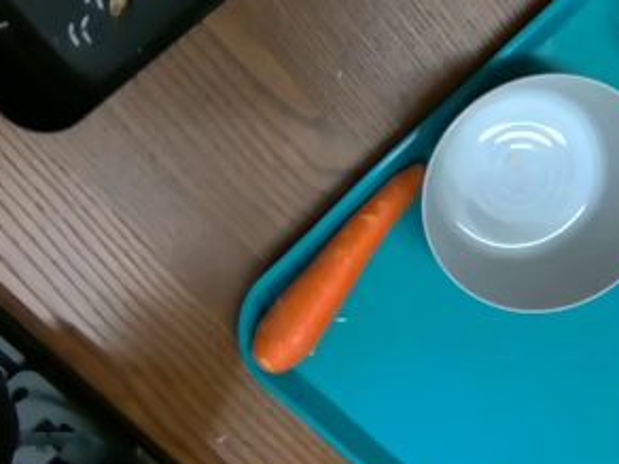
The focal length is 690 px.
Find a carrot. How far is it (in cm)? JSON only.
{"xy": [291, 329], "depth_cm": 36.0}
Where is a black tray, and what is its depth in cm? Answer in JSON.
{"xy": [41, 77], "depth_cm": 34.3}
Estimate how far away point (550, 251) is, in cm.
37.7
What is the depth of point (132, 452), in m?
0.382
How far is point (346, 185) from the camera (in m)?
0.369
